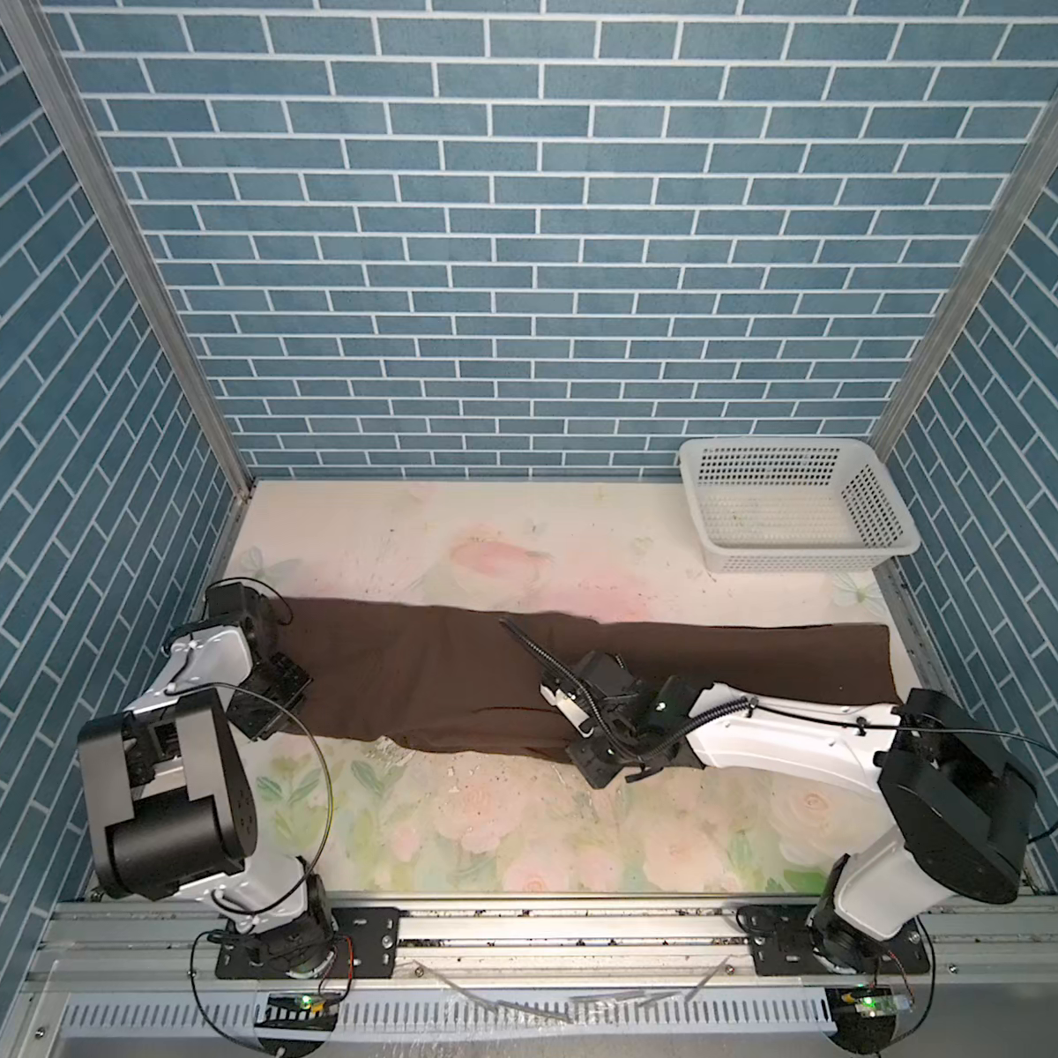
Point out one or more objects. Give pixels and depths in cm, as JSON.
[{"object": "white plastic basket", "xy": [789, 504], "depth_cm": 120.2}, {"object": "white slotted cable duct", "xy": [700, 1013], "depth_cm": 71.5}, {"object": "aluminium front rail", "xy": [608, 949], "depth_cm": 76.1}]
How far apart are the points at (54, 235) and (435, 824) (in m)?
0.862
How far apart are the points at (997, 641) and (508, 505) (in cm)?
78.7
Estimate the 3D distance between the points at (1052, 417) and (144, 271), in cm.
122.7
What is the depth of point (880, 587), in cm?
109.6
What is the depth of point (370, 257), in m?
0.937
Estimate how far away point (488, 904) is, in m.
0.787
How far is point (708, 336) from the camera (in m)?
1.035
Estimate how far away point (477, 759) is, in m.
0.895
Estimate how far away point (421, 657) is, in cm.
96.8
